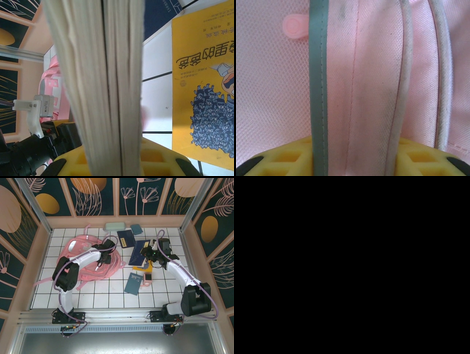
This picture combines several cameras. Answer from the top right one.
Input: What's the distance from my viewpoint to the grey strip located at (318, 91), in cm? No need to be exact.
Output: 6
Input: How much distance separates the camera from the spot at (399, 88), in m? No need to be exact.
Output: 0.07
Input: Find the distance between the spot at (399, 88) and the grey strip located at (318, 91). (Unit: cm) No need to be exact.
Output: 4
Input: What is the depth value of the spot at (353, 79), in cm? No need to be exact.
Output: 8
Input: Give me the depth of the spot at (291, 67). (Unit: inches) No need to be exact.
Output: 3
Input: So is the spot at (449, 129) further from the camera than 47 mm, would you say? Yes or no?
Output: yes
